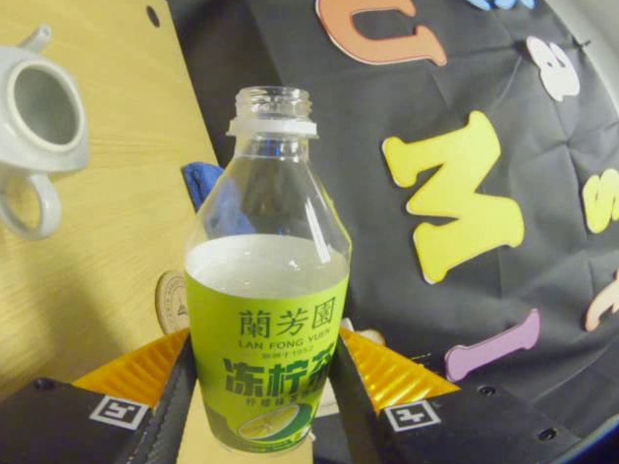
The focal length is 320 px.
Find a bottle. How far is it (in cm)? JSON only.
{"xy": [268, 240], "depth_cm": 9.4}
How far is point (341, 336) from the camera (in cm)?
12.1
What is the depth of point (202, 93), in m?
0.660
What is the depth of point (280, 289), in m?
0.089
